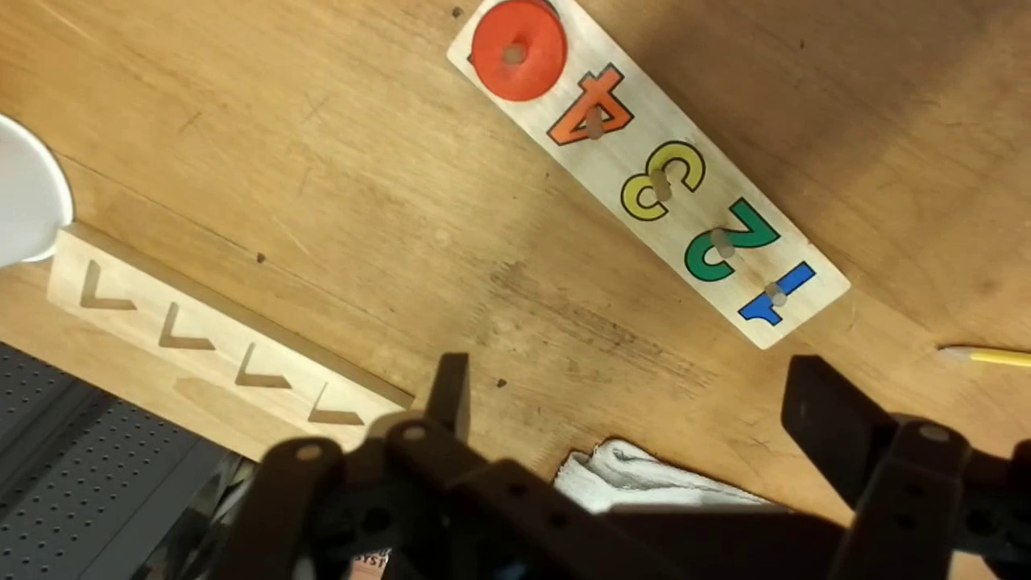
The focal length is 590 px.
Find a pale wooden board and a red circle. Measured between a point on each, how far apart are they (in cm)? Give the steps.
Pale wooden board: pixel (602, 162), depth ~ 27.9 cm
Red circle: pixel (520, 22), depth ~ 24.6 cm
Difference across the image ~ 6.4 cm
Depth difference = 27.9 - 24.6 = 3.3 cm
Distance = sqrt(difference across the image**2 + depth difference**2) = sqrt(6.4**2 + 3.3**2) = 7.2 cm
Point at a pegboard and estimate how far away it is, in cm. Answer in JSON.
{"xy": [116, 457], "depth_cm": 90.1}
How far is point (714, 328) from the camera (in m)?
0.315
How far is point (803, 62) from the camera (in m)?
0.252
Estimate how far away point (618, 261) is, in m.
0.304
